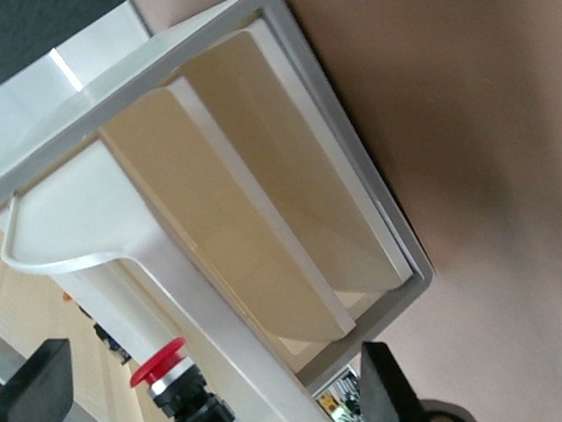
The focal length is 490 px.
- For this image, determine the depth of the surface at x=403, y=123. No need to be exact.
- 30 cm.
- For this image, determine the depth of the surface at x=508, y=303. No need to be exact.
- 35 cm.
- For this image, determine the depth of the surface at x=448, y=397. No need to be exact.
- 70 cm.
- For this image, determine the depth of the surface at x=352, y=201. No need to be exact.
- 39 cm.
- For this image, determine the depth of the surface at x=269, y=225. No need to be exact.
- 36 cm.
